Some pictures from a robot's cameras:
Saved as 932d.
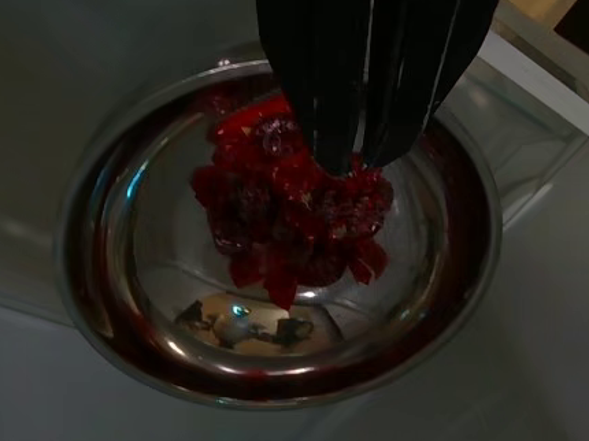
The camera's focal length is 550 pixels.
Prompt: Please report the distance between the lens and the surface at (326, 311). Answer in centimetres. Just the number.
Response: 26.2

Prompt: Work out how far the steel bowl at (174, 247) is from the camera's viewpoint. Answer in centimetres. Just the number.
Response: 24.3

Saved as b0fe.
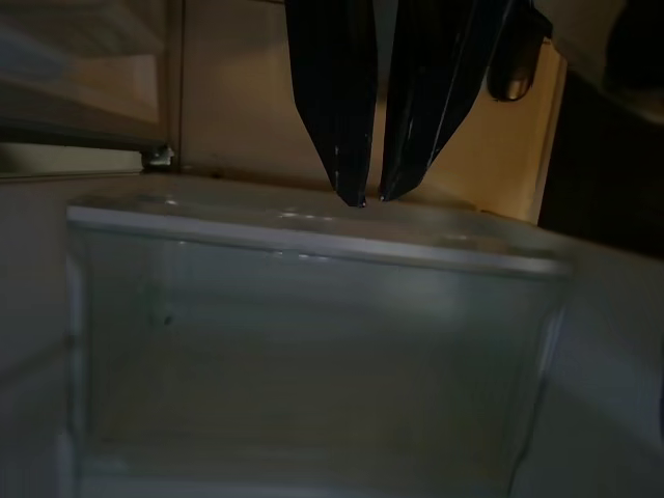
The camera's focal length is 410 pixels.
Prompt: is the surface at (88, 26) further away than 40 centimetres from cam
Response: Nope

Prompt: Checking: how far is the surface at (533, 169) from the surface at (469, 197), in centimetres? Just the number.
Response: 12.0

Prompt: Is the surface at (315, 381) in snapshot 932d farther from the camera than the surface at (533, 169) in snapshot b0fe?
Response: Nope

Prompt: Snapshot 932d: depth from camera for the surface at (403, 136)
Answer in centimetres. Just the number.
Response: 9.0

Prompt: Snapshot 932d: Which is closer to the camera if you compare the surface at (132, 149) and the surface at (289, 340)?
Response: surface at (132, 149)

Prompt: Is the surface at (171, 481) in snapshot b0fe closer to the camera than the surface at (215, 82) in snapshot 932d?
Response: Nope

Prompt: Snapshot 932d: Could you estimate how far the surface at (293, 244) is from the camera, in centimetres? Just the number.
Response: 25.6

